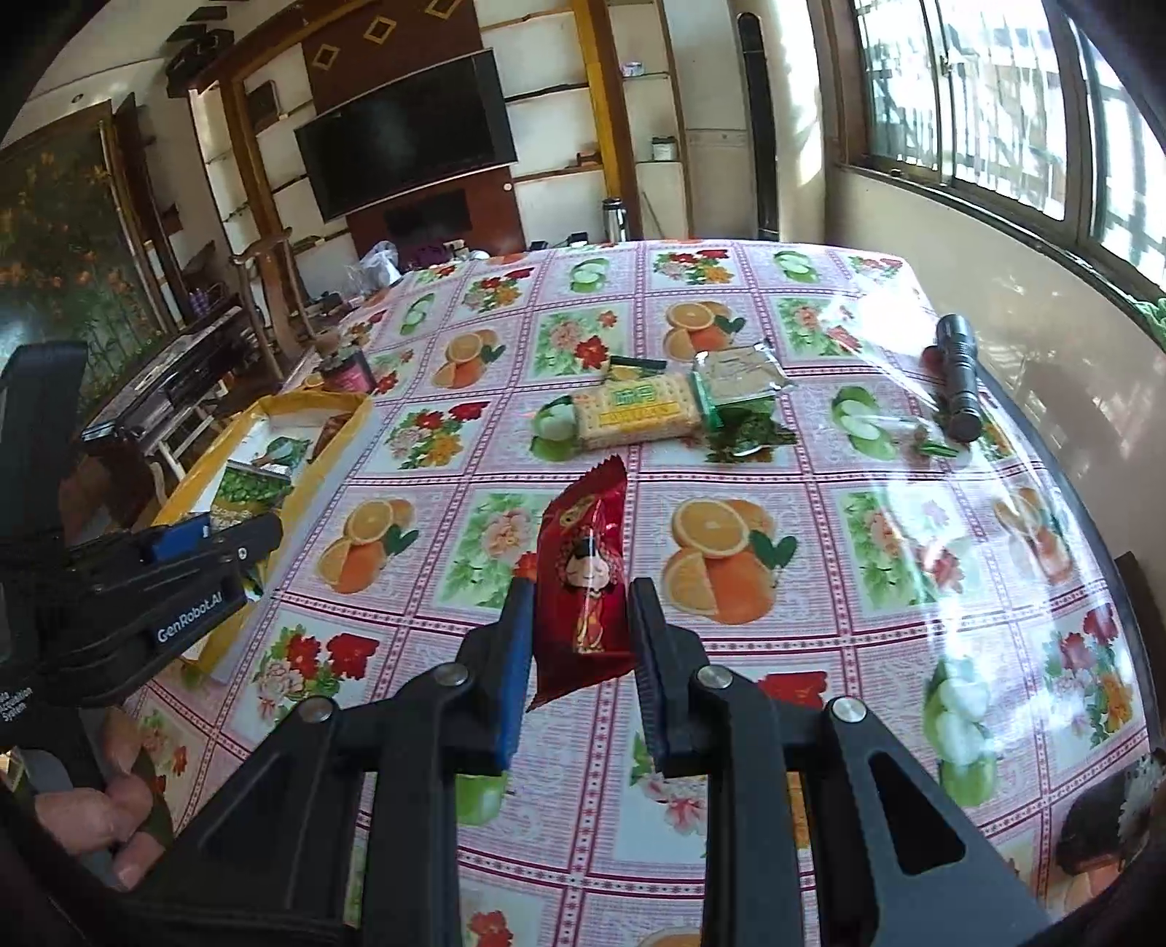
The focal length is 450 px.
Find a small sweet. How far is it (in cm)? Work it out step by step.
Pixel: (646, 409)
Opposite edges: (576, 419), (695, 400)
Apparent size = √((695 − 576)² + (419 − 400)²) = 121 px
True size ≈ 8.7 cm
Distance from the camera = focal length × true size / apparent size = 450 × 8.7 / 121 = 32.4 cm
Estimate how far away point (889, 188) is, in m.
1.103
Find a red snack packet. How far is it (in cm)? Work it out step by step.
Pixel: (581, 593)
Opposite edges: (537, 581), (625, 585)
Apparent size = √((625 − 537)² + (585 − 581)²) = 88 px
True size ≈ 2.3 cm
Distance from the camera = focal length × true size / apparent size = 450 × 2.3 / 88 = 11.8 cm
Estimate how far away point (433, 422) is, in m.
0.398
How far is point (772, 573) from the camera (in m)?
0.230
